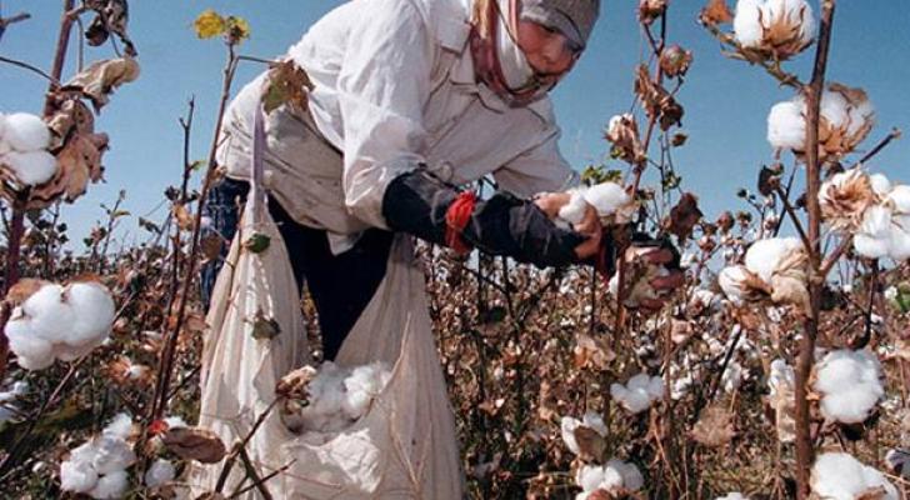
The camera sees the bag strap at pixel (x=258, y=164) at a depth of 2.03 meters.
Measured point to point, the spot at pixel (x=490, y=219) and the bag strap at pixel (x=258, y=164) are 0.43 meters apart.
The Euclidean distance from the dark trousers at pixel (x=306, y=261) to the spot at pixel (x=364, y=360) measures 0.29 meters.
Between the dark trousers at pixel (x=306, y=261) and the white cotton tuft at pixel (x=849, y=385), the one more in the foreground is the white cotton tuft.
